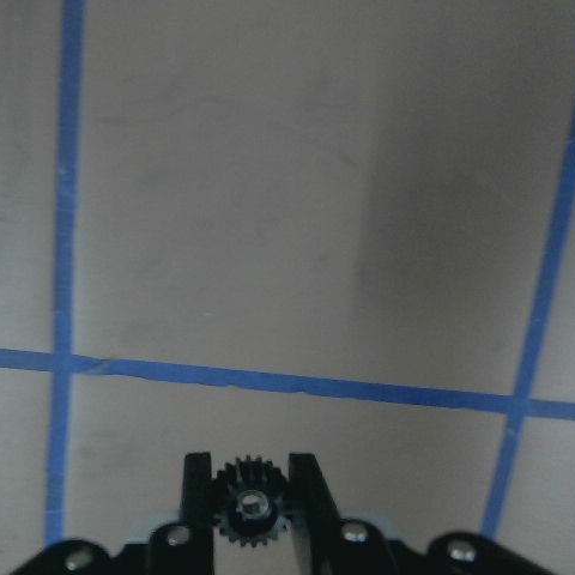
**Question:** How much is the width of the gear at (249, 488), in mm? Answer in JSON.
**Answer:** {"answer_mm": 16}

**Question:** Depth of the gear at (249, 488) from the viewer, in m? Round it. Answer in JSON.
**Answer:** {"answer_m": 0.14}

